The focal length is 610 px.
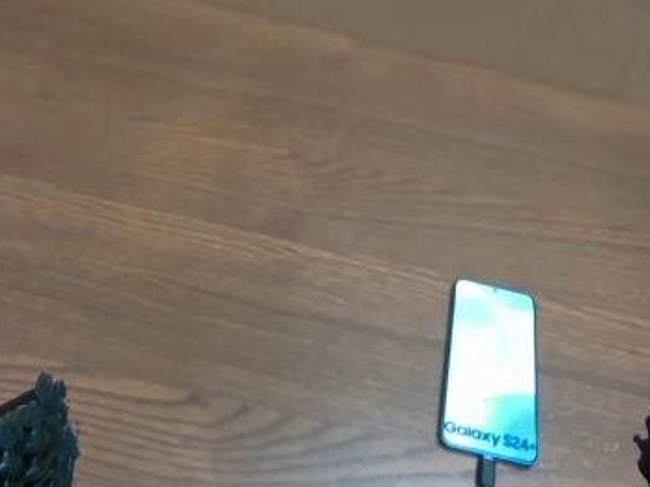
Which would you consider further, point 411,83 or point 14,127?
point 411,83

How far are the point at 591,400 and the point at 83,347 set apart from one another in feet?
1.325

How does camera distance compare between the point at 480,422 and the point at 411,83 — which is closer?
the point at 480,422

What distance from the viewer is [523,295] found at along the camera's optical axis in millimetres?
542

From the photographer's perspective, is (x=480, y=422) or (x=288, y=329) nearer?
(x=480, y=422)

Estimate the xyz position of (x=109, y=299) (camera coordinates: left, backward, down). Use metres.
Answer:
(0.171, -0.497, 0.044)

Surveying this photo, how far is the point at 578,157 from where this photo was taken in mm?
698

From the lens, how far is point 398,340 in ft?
1.665

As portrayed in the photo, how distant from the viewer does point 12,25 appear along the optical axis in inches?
28.10

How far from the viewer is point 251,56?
0.739m

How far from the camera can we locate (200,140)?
630 mm

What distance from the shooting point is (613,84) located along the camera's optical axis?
782mm

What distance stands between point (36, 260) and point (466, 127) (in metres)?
0.472

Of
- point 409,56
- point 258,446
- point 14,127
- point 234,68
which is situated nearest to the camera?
point 258,446

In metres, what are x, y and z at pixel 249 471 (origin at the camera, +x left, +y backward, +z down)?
(0.051, -0.427, 0.155)

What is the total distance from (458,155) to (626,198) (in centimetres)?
19.7

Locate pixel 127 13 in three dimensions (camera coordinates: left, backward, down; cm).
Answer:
(24.7, -76.2, -28.9)

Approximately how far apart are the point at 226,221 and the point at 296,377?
0.168 metres

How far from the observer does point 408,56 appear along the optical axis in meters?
0.789

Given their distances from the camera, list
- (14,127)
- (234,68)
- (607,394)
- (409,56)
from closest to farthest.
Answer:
(607,394)
(14,127)
(234,68)
(409,56)

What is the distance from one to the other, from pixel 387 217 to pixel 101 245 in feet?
0.858

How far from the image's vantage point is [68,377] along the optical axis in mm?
453

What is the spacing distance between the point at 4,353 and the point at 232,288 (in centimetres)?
17.2
